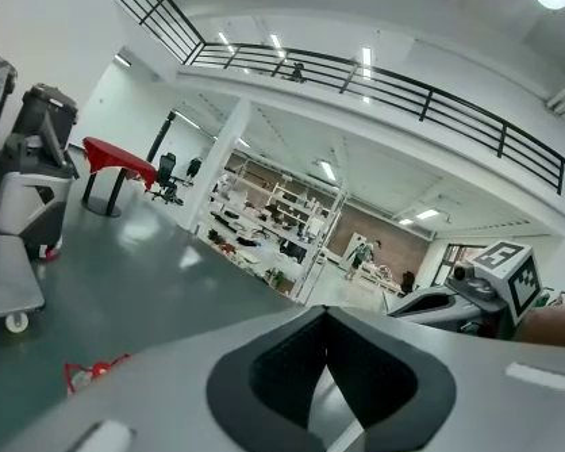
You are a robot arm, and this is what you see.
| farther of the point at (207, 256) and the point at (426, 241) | The point at (426, 241) |
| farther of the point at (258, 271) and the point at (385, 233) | The point at (385, 233) |
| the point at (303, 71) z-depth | 3.00 m |
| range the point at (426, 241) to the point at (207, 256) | 6.82 m |
